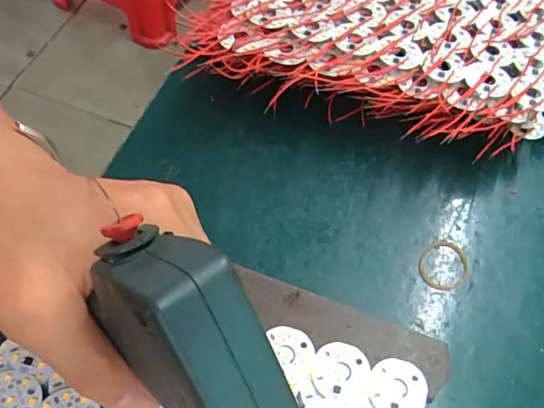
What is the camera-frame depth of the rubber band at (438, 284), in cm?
32.2
